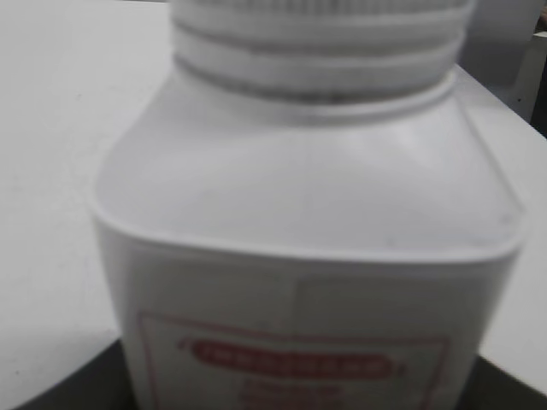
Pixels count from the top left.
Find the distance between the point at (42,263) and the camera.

16.3 centimetres

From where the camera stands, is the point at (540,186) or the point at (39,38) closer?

the point at (540,186)

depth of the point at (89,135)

25.0 centimetres

